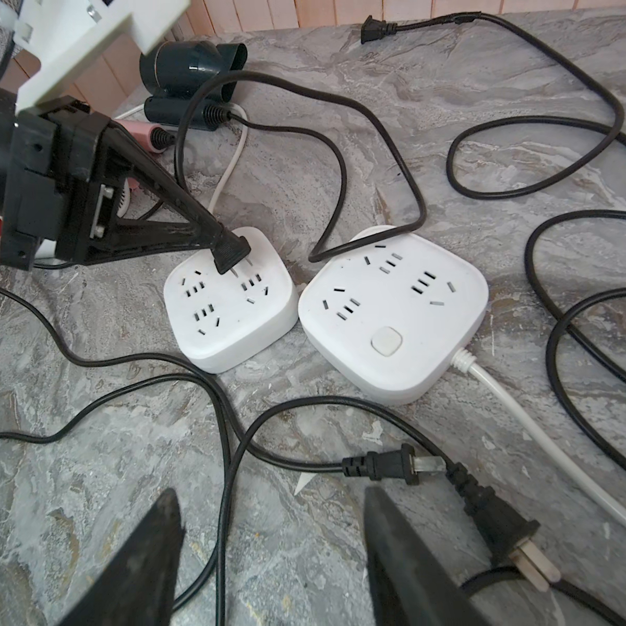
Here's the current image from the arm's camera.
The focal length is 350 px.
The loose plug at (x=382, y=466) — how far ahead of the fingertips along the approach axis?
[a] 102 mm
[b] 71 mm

b

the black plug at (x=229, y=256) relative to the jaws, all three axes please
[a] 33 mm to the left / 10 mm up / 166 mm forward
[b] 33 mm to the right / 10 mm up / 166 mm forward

a

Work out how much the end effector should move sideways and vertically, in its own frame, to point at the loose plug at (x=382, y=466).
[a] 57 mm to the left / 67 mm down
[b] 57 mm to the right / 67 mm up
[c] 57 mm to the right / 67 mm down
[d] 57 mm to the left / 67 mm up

c

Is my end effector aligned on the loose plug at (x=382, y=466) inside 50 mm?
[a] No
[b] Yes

a

